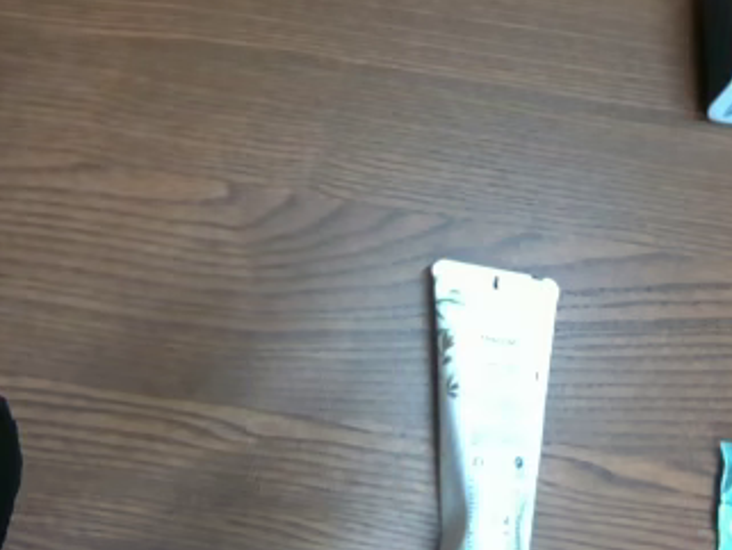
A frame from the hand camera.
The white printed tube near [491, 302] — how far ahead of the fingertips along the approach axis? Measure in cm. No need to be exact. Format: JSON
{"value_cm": 27}

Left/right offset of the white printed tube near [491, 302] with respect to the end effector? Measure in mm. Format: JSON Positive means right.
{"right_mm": 54}

